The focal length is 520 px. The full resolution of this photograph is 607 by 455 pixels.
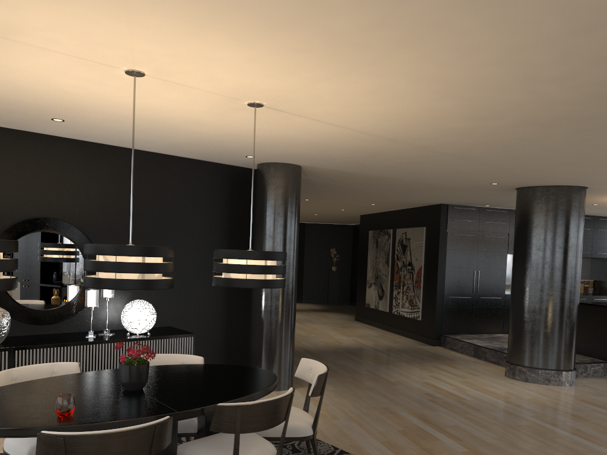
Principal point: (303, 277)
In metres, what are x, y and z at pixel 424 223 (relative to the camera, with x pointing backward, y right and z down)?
(-10.49, 2.43, -1.08)

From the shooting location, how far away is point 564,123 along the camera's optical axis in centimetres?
397

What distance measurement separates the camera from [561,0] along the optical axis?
2.12m

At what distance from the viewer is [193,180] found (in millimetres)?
6164

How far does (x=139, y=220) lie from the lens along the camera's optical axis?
5.77 metres

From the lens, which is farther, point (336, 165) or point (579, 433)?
point (336, 165)

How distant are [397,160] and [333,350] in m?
4.30

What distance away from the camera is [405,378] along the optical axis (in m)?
7.24

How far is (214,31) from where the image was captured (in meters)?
2.55

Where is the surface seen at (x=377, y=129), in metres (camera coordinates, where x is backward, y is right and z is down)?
(-4.39, 0.62, -1.24)

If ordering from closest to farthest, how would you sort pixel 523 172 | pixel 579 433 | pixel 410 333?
pixel 579 433 → pixel 523 172 → pixel 410 333

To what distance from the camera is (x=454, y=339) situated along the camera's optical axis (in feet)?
31.7

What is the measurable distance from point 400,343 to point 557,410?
4.34 meters

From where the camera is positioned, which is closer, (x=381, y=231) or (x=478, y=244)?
(x=478, y=244)

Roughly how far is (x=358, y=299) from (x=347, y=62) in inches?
424

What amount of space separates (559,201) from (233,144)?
4.57m

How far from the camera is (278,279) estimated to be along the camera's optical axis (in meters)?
3.69

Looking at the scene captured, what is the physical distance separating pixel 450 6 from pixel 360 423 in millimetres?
3975

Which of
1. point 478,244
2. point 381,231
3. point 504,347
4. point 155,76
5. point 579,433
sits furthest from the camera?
point 381,231

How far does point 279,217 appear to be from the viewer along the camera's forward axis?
20.4ft

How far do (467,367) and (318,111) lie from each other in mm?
5599

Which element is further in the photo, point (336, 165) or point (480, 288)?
point (480, 288)

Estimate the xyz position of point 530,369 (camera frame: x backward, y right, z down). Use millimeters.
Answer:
(-7294, 3169, 1280)
